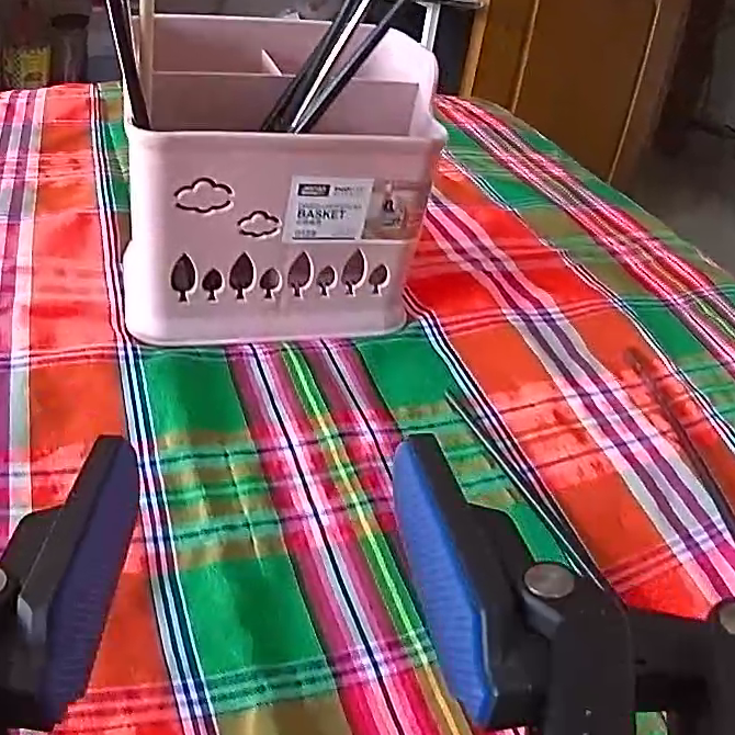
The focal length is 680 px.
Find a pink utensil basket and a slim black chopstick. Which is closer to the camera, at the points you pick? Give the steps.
Pink utensil basket: pixel (257, 234), depth ≈ 30.8 cm
Slim black chopstick: pixel (318, 104), depth ≈ 27.8 cm
Compare the depths: 27.8 < 30.8
Closer to the camera: slim black chopstick
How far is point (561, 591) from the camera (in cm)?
7.2
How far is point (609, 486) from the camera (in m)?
0.268
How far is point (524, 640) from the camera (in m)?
0.067
